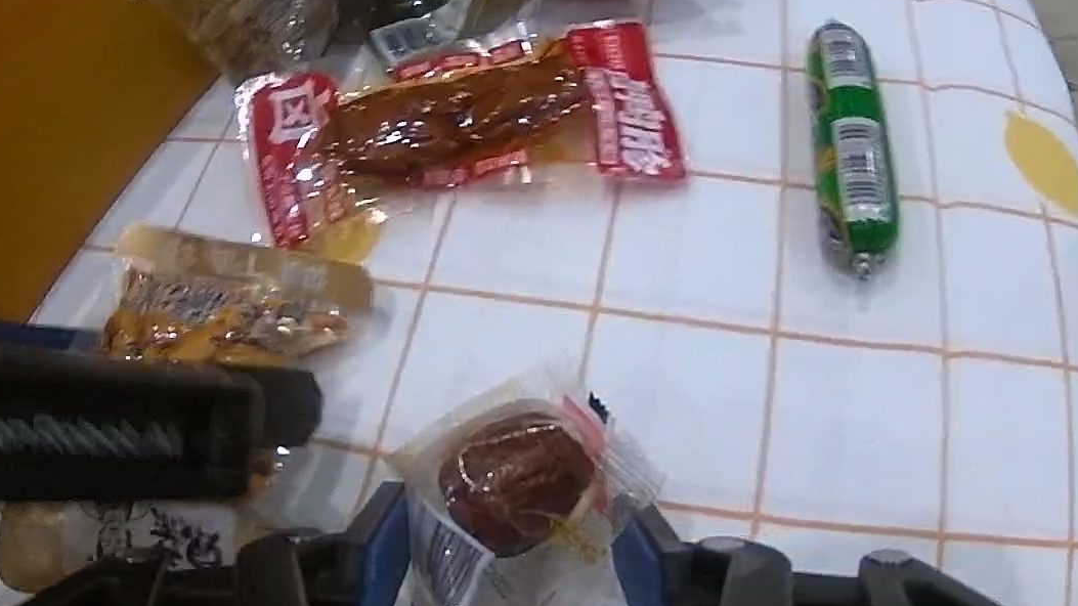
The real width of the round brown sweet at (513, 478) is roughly 2.6 cm.
